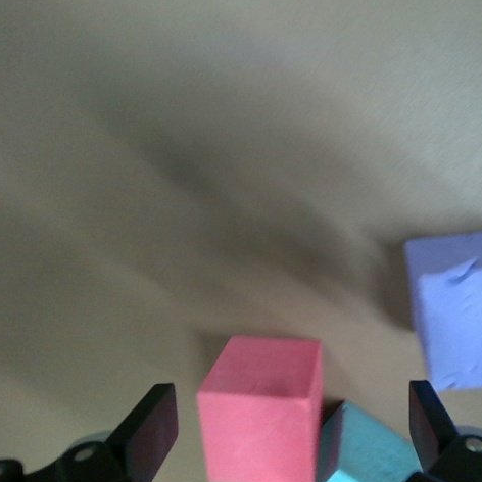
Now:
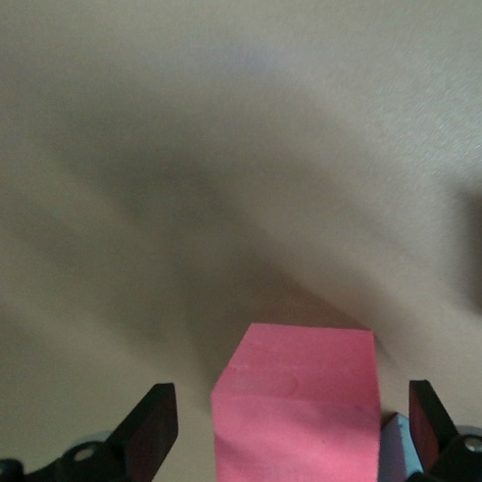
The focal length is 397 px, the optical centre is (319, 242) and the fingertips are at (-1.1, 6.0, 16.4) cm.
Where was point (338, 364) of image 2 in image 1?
[287, 368]
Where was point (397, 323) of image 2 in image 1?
[339, 333]
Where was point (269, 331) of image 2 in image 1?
[243, 343]
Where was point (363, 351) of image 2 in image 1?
[310, 358]
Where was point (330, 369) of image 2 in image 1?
[280, 372]
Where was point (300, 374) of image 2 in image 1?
[258, 377]
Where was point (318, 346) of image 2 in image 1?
[277, 355]
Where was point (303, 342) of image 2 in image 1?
[267, 352]
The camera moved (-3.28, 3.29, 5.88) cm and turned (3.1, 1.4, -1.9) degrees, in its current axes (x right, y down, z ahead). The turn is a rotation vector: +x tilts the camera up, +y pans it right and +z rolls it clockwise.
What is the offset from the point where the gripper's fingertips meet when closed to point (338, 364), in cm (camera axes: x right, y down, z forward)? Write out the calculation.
In image 1: (287, 368)
Lens distortion: small
With the camera's turn undone = (287, 368) rotated by (-3.1, -1.4, 1.9) degrees = (272, 391)
Parallax in x = 272 - 338 = -66 px
Pixels from centre = 272 - 319 = -47 px
Depth = (focal length × move right - pixels from centre × move ahead) / parallax = (397 × (-3.28) - (-47) × 5.88) / (-66) = (-1302.16 - (-276.36)) / (-66) = -1025.8 / (-66) = 15.5 cm
Right of the camera = (x - centre x) × depth / focal length = (338 - 319) × 15.5 / 397 = 0.7 cm
Down from the camera = (y - centre y) × depth / focal length = (364 - 242) × 15.5 / 397 = 4.8 cm
Offset = (right, down, depth) - fingertips = (0.7, 4.8, 15.5) - (-1.1, 6.0, 16.4) = (1.8, -1.2, -0.9) cm
Between the fingers? maybe
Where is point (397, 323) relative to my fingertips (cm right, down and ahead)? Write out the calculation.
In image 1: (339, 333)
Lens distortion: small
With the camera's turn undone = (339, 333) rotated by (-3.1, -1.4, 1.9) degrees = (326, 356)
Parallax in x = 326 - 397 = -71 px
Pixels from centre = 326 - 319 = 7 px
Depth = (focal length × move right - pixels from centre × move ahead) / parallax = (397 × (-3.28) - 7 × 5.88) / (-71) = (-1302.16 - 41.16) / (-71) = -1343.32 / (-71) = 18.9 cm
Right of the camera = (x - centre x) × depth / focal length = (397 - 319) × 18.9 / 397 = 3.7 cm
Down from the camera = (y - centre y) × depth / focal length = (323 - 242) × 18.9 / 397 = 3.9 cm
Offset = (right, down, depth) - fingertips = (3.7, 3.9, 18.9) - (-1.1, 6.0, 16.4) = (4.8, -2.1, 2.5) cm
Between the fingers? no
